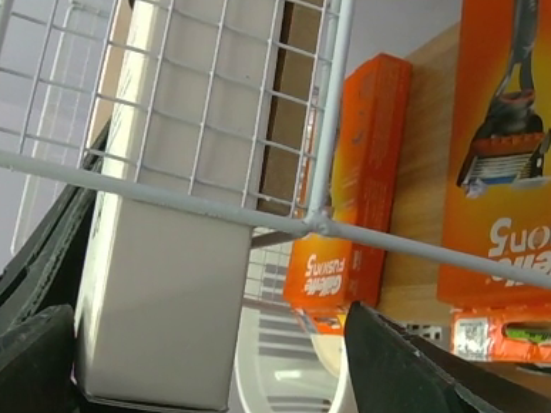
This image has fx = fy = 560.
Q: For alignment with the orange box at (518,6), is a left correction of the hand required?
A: No.
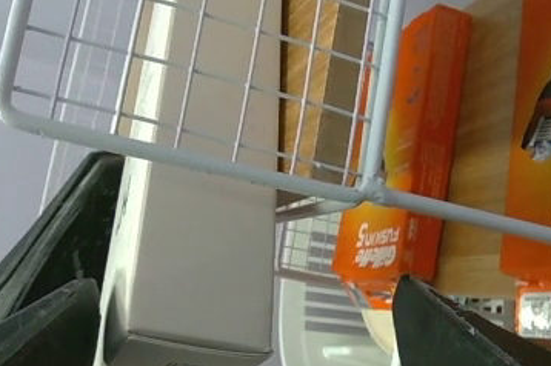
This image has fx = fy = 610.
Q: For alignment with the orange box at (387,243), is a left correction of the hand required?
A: No.
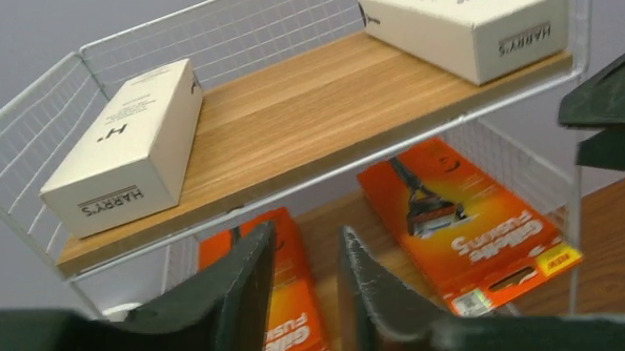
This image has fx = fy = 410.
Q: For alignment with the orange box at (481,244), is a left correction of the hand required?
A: No.
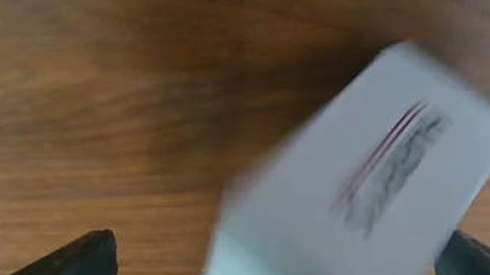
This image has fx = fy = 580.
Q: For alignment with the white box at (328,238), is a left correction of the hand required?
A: No.
